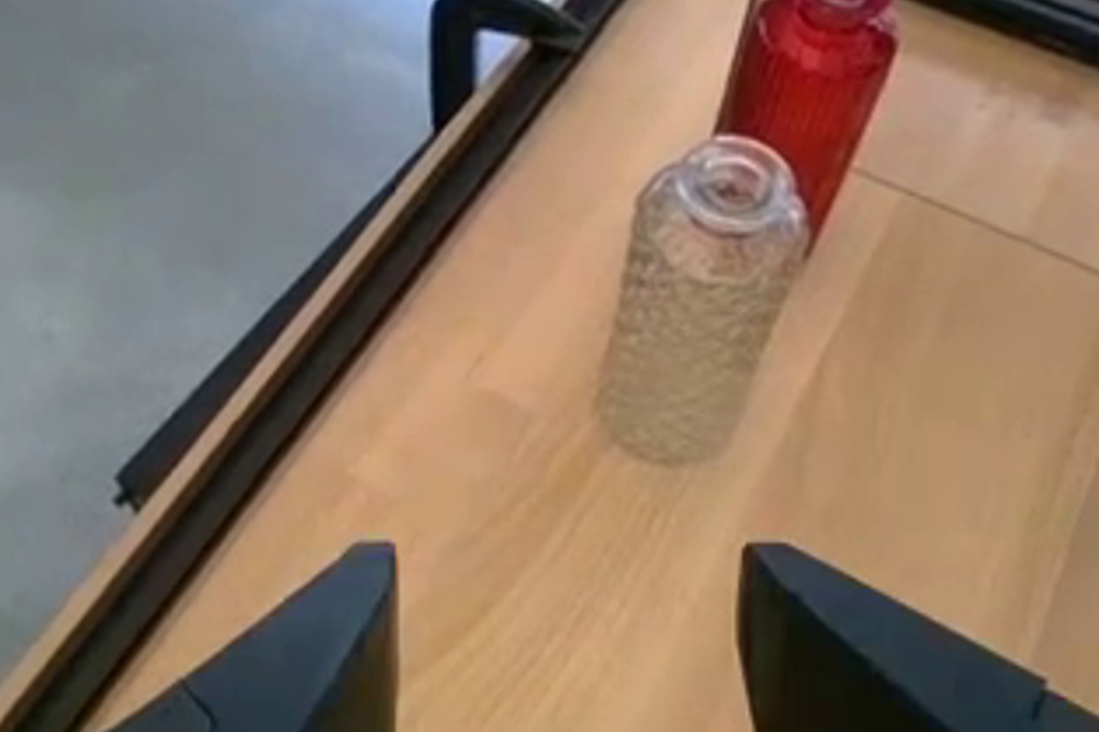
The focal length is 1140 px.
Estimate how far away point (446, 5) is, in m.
0.59
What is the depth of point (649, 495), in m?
0.42
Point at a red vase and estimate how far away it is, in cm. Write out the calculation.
Location: (810, 71)
Endpoints: (740, 46), (872, 104)
Apparent size = sqrt((872 - 740)^2 + (104 - 46)^2) = 144 px
Physical size ≈ 5.0 cm
Depth = focal length * physical size / apparent size = 1140 * 5.0 / 144 = 39.6 cm
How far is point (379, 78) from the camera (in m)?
1.77
